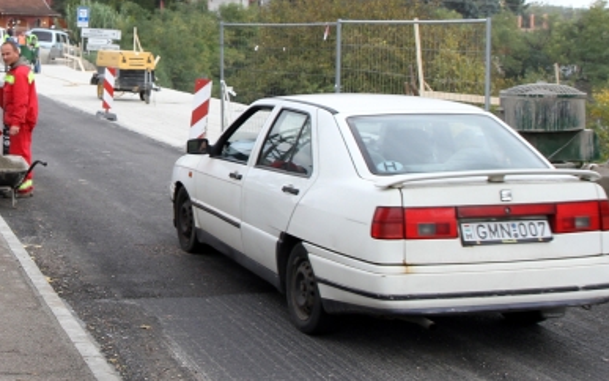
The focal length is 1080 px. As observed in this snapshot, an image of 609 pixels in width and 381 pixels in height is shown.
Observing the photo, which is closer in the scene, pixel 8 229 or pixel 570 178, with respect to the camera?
pixel 570 178

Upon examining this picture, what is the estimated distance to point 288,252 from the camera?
23.8 feet

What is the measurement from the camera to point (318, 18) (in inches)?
1157

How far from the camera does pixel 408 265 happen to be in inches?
243

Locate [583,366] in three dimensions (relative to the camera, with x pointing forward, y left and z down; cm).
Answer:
(650, -164, 103)

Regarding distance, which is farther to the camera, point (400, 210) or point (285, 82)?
point (285, 82)

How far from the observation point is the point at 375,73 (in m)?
14.7

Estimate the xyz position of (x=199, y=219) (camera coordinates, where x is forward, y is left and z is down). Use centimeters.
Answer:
(912, 90, 25)

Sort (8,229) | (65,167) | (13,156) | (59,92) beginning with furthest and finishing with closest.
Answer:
(59,92) > (65,167) > (13,156) > (8,229)

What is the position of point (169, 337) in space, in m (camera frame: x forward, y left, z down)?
(6.85, 0.86, 0.94)

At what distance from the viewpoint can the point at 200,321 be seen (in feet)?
23.9

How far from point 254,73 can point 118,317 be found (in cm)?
1024

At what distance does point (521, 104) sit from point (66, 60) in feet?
143

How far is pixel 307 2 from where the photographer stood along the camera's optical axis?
3316 cm

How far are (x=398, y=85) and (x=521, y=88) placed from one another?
1990mm

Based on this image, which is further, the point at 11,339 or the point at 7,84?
the point at 7,84

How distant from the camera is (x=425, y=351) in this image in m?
6.70

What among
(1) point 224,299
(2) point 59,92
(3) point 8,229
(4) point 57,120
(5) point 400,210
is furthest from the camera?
(2) point 59,92

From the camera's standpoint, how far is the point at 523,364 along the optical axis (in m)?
6.49

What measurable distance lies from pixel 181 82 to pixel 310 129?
61.1m

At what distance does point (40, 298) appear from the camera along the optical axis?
24.0 ft

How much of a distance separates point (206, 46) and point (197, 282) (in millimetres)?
69628

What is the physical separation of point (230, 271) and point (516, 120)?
5.10m
